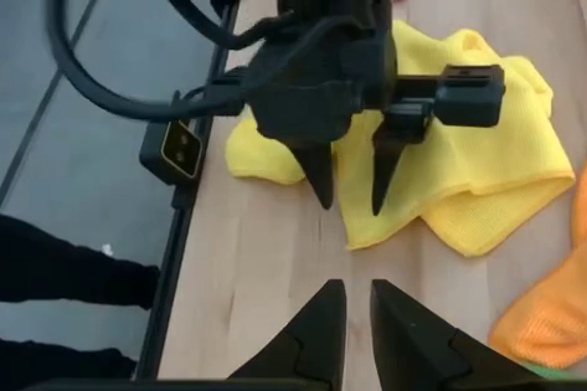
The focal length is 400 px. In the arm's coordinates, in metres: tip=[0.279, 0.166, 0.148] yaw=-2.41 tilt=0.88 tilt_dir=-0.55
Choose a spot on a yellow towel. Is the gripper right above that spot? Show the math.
Yellow towel: at (480, 175)
Going straight down, the gripper lands at: (429, 369)
Offset right in the image ≈ 0.050 m
Offset up in the image ≈ 0.120 m
Image right, in the arm's axes = (cos(yaw), sin(yaw)) = (cos(-2.41), sin(-2.41)) = (-0.744, -0.668)
Image up, in the arm's axes = (-sin(yaw), cos(yaw)) = (0.668, -0.744)
Move = offset right × image right + offset up × image up = 0.050 × (-0.744, -0.668) + 0.120 × (0.668, -0.744) = (0.043, -0.123) m
New position = tip + move = (0.279, 0.166) + (0.043, -0.123) = (0.322, 0.043) m
Distance to move = √(0.043² + (-0.123)²) = 0.130 m
Lined up (within 0.02 m)? 0.130 ≥ 0.02, so no
